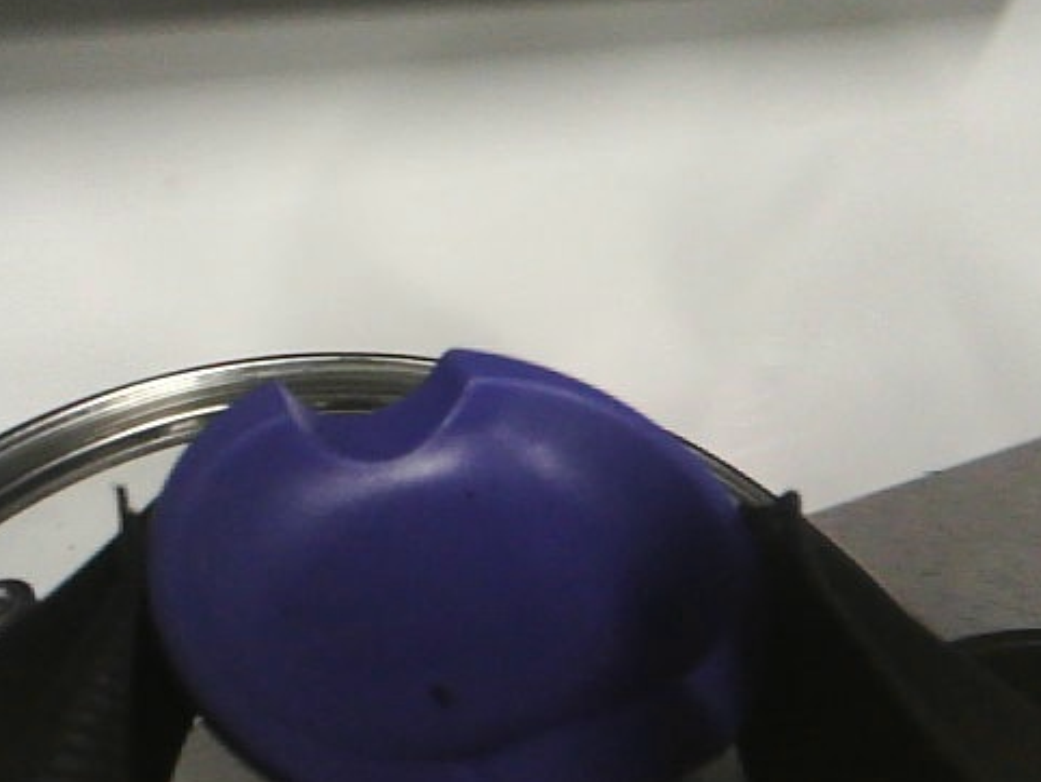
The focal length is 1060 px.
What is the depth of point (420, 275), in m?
0.388
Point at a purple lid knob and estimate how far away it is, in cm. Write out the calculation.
Position in the image: (458, 603)
Endpoints: (152, 595), (757, 585)
Size in the image = √((757 - 152)² + (595 - 585)²) = 605 px
Physical size ≈ 5.8 cm
Depth = focal length · physical size / size in the image = 1060 · 5.8 / 605 = 10.2 cm
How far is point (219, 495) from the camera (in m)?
0.102
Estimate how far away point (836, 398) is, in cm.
53.6
